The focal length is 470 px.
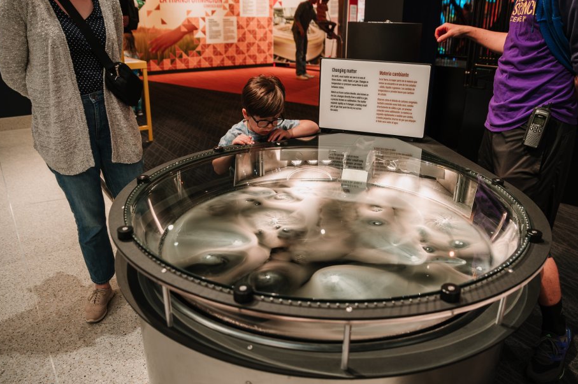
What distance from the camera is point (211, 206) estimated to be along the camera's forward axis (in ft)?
5.21

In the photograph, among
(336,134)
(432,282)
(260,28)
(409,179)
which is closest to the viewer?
(432,282)

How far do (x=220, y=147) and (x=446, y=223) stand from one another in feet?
2.88

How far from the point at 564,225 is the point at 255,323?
123 inches

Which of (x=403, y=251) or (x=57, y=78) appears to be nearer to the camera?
(x=403, y=251)

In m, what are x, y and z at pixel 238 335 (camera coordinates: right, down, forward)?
(-0.12, 0.33, 1.08)

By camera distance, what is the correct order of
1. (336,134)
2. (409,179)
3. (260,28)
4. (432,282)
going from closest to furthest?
1. (432,282)
2. (409,179)
3. (336,134)
4. (260,28)

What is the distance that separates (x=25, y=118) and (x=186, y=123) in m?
2.08

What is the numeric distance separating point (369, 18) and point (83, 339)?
3041 mm

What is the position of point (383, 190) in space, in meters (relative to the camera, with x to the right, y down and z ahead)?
(0.34, -0.01, 1.65)

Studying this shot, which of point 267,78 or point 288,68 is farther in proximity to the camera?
point 288,68

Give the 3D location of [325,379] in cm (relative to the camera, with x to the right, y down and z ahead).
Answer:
(8, 40, 99)

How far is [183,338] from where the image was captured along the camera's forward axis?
107 centimetres

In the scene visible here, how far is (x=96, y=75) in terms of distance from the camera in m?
1.99

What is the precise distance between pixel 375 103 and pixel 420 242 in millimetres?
921

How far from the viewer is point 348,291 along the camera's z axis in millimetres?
1107

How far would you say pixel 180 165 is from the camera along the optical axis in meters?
1.65

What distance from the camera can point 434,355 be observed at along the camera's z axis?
3.31ft

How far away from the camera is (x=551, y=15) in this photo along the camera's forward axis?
1.61m

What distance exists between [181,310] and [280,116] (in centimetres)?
121

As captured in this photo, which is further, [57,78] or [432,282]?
[57,78]

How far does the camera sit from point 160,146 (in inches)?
205

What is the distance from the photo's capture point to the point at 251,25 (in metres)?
11.8
